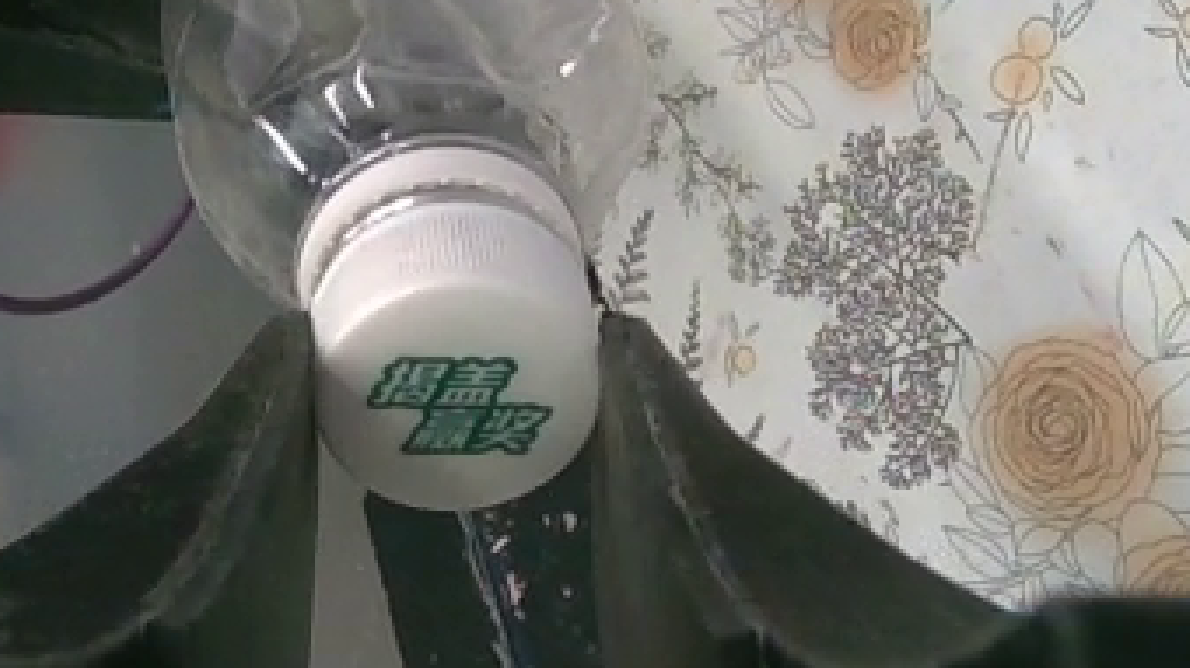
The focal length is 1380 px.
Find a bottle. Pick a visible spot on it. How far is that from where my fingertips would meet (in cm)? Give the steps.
Where the fingertips would meet: at (468, 343), depth ≈ 14.9 cm
Bottle: at (414, 96), depth ≈ 15.8 cm
Forward = object depth − fingertip depth = 15.8 − 14.9 = 0.9 cm
Right of the fingertips ≈ -0.6 cm
Down from the fingertips ≈ -2.7 cm
Total distance = √(forward² + right² + down²) = √(0.9² + (-0.6)² + (-2.7)²) = 2.9 cm
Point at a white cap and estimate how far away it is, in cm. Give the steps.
Position in the image: (446, 271)
Opposite edges: (427, 146), (475, 503)
Span in pixels = √((475 − 427)² + (503 − 146)²) = 360 px
Real span ≈ 3.7 cm
Distance from the camera = focal length × real span ÷ span in pixels = 1380 × 3.7 ÷ 360 = 14.2 cm
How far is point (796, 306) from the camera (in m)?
0.35
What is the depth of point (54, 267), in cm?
79.3
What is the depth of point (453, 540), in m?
0.45
